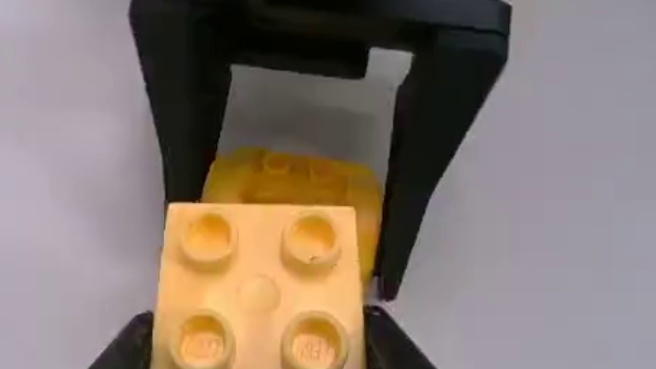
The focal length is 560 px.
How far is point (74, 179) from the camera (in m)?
0.212
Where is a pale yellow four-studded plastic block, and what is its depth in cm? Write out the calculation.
Position in the image: (259, 283)
Edge pixels: (153, 339), (363, 339)
Span in pixels = 363 − 153 = 210 px
Physical span ≈ 3.1 cm
Depth = focal length × physical span / span in pixels = 560 × 3.1 / 210 = 8.3 cm
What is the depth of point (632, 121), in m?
0.239
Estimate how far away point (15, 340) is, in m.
0.176
